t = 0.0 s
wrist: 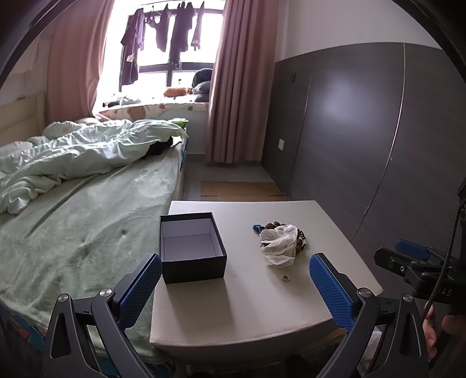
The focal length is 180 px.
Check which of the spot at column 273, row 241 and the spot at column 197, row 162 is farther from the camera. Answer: the spot at column 197, row 162
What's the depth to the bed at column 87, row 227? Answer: 0.3 metres
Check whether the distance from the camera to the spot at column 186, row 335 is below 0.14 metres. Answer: no
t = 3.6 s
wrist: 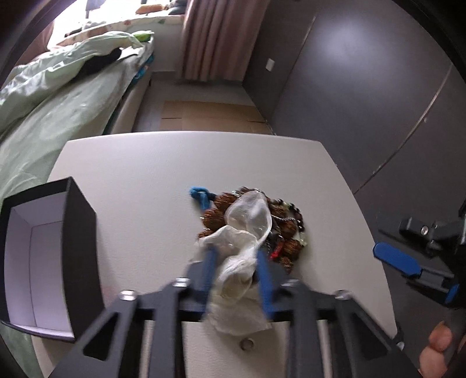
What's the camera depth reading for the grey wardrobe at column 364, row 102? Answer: 0.4 metres
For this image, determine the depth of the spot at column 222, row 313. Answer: 0.1 metres
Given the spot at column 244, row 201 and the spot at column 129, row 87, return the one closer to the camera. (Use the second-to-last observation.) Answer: the spot at column 244, row 201
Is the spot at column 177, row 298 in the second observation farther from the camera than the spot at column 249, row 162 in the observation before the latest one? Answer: no
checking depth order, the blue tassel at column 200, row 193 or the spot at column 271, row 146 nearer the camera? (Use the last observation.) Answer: the blue tassel at column 200, row 193
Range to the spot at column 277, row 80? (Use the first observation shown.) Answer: 1.4 metres
